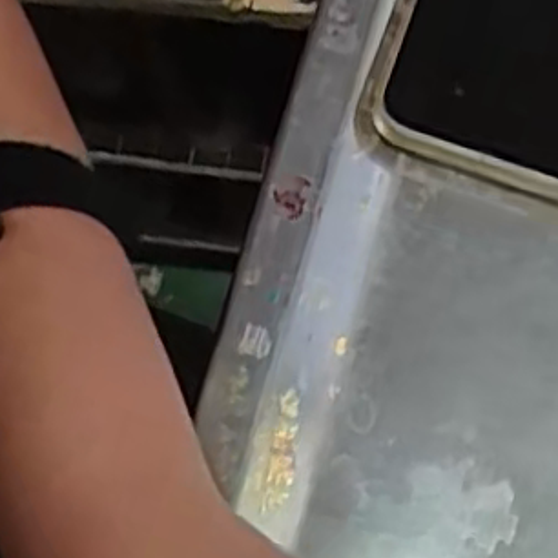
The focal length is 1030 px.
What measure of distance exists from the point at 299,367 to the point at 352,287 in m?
0.031

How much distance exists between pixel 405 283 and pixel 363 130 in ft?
0.175

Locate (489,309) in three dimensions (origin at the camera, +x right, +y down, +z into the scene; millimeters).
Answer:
(66, 10, 318)

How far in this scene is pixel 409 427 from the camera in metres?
0.306

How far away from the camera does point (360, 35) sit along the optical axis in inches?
13.43

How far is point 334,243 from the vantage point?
1.058 feet

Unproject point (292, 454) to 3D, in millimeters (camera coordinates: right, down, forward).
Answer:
(4, 52, 301)

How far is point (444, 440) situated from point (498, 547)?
0.036m

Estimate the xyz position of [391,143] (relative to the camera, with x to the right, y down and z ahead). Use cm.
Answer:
(3.6, -4.3, 33.5)

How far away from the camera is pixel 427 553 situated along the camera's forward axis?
0.954 feet

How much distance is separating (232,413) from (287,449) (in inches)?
0.76

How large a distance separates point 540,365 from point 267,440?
87mm

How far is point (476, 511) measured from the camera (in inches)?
11.54

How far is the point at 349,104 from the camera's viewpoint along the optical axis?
334 mm

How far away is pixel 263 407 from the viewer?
0.991ft

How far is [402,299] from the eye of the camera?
320 mm

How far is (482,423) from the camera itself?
30.3 cm

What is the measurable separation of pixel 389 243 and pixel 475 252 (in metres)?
0.028
